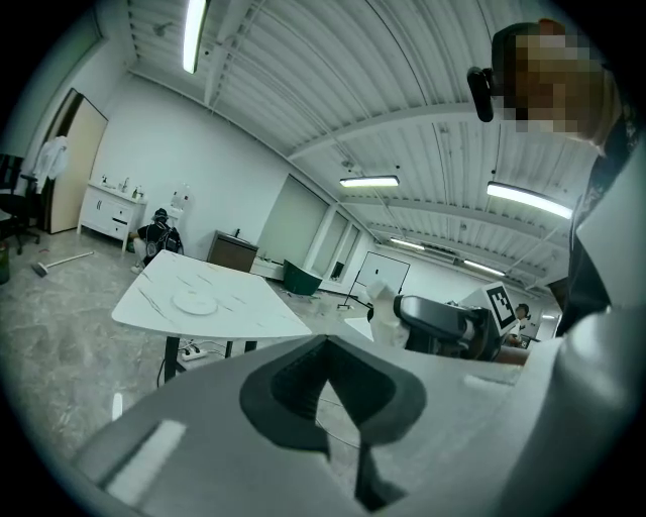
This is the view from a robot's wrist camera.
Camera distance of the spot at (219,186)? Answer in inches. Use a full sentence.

Looking through the camera, the spot at (219,186) is about 93.8 inches away.

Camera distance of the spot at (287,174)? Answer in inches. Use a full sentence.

Looking through the camera, the spot at (287,174) is about 125.7 inches away.

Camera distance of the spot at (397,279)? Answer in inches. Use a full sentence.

Looking through the camera, the spot at (397,279) is about 129.3 inches away.

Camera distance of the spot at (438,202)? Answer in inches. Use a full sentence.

Looking through the camera, the spot at (438,202) is about 96.7 inches away.

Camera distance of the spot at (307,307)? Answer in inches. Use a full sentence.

Looking through the camera, the spot at (307,307) is about 125.5 inches away.

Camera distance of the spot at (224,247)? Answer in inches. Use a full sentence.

Looking through the camera, the spot at (224,247) is about 92.4 inches away.

